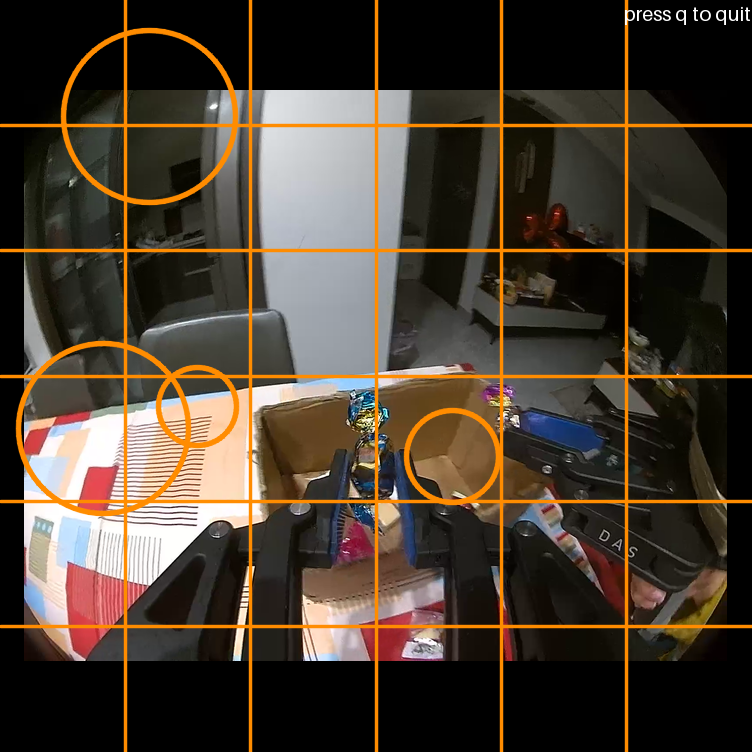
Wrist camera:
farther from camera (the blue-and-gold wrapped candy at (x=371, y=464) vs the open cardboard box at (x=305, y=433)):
The open cardboard box
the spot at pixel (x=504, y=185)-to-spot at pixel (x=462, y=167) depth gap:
0.36 m
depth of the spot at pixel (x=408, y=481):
0.09 m
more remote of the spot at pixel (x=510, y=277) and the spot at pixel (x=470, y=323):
The spot at pixel (x=470, y=323)
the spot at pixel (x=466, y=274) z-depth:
2.36 m
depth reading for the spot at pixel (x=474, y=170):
1.76 m
